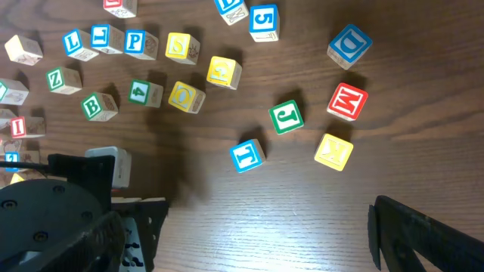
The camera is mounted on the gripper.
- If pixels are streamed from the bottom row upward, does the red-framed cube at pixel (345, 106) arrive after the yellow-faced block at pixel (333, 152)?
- yes
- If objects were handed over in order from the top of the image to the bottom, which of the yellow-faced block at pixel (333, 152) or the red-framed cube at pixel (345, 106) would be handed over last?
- the yellow-faced block
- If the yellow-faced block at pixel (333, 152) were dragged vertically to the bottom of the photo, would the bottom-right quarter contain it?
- yes
